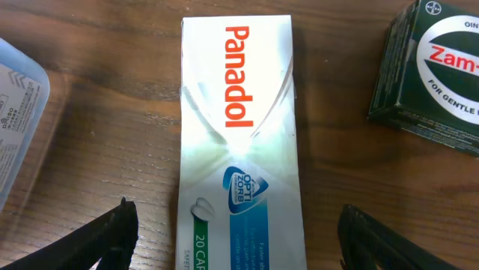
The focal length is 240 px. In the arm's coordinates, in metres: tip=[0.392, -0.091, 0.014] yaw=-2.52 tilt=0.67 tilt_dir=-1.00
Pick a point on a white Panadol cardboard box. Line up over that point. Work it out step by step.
White Panadol cardboard box: pixel (242, 233)
Spot straight below the gripper: (236, 223)
Gap right in the picture ≈ 0.002 m
Gap up in the picture ≈ -0.004 m
Picture right, in the arm's axes = (cos(yaw), sin(yaw)) = (cos(-2.52), sin(-2.52)) = (-0.813, -0.582)
Picture up, in the arm's axes = (-sin(yaw), cos(yaw)) = (0.582, -0.813)
Move = gap right × picture right + gap up × picture up = 0.002 × (-0.813, -0.582) + (-0.004) × (0.582, -0.813) = (-0.004, 0.002) m
Target = tip + move = (0.392, -0.091) + (-0.004, 0.002) = (0.388, -0.089) m
Distance to move = √((-0.004)² + 0.002²) = 0.004 m
Lined up before moving (within 0.02 m)? 0.004 < 0.02, so yes
